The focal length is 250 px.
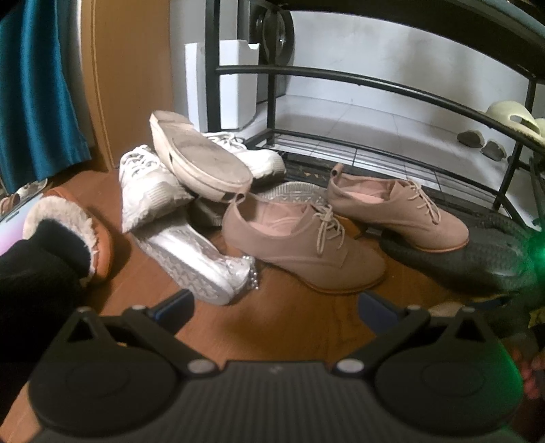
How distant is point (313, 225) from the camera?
11.58 inches

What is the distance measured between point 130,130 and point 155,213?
54.9cm

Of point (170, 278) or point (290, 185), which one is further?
point (290, 185)

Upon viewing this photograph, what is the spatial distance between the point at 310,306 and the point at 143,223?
0.231 m

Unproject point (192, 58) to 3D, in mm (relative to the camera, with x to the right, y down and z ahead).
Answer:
(-271, -579, 663)

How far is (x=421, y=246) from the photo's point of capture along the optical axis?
1.100 feet

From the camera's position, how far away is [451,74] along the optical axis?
1.092 metres

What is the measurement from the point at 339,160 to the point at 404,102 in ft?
3.840

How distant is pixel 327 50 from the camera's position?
1.353 meters

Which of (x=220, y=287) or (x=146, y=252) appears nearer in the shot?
(x=220, y=287)

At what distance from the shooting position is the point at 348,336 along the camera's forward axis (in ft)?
0.918

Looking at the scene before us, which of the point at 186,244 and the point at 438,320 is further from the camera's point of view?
the point at 186,244

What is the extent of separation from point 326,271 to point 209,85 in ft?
1.250

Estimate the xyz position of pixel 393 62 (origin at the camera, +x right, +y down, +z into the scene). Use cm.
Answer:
(77.1, -110.5, 123.3)

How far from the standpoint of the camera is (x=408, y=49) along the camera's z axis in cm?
113.3

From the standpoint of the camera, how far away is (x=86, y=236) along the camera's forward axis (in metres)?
0.294

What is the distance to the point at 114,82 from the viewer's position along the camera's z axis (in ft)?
1.650
